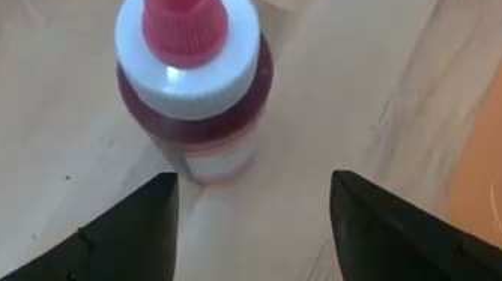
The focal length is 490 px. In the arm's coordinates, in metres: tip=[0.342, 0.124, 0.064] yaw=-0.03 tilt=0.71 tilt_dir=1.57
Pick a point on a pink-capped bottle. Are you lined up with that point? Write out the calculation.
Pink-capped bottle: at (188, 62)
Spot straight below the gripper: (248, 231)
Error right in the image ≈ -0.014 m
Error up in the image ≈ 0.019 m
Image right, in the arm's axes = (cos(yaw), sin(yaw)) = (cos(-0.03), sin(-0.03)) = (1.000, -0.030)
Image up, in the arm's axes = (-sin(yaw), cos(yaw)) = (0.030, 1.000)
Move = error right × image right + error up × image up = -0.014 × (1.000, -0.030) + 0.019 × (0.030, 1.000) = (-0.013, 0.019) m
New position = tip + move = (0.342, 0.124) + (-0.013, 0.019) = (0.329, 0.143) m
Distance to move = √((-0.013)² + 0.019²) = 0.023 m
Lined up (within 0.02 m)? 0.023 ≥ 0.02, so no
